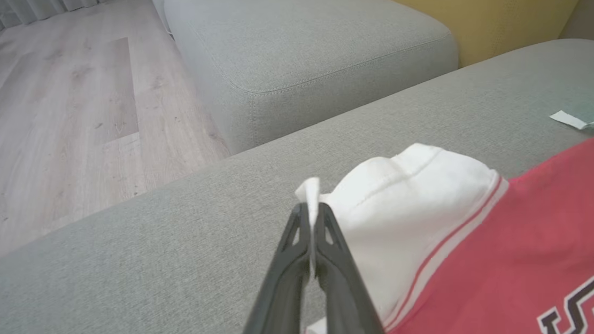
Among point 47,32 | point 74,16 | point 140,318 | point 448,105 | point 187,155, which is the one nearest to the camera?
point 140,318

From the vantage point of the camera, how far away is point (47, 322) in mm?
189

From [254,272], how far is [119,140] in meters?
1.032

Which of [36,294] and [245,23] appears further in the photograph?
[245,23]

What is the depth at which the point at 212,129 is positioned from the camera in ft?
3.229

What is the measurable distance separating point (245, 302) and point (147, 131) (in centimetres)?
101.9

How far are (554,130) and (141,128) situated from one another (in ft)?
3.823

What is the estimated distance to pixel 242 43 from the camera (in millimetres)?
574

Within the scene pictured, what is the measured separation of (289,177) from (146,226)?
0.143 m

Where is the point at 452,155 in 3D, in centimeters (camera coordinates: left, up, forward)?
(-9.1, 0.7, 14.9)

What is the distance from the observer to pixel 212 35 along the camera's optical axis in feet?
2.139

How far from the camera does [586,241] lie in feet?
0.533

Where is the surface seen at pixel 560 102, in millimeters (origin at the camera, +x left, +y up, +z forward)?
(-319, 80, 294)

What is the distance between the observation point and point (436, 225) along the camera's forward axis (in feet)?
0.440

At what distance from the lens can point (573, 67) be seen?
0.364 meters

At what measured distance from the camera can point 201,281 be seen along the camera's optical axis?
193 millimetres

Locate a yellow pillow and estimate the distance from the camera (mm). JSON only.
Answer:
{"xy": [481, 11], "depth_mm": 578}

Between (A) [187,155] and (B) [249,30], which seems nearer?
(B) [249,30]
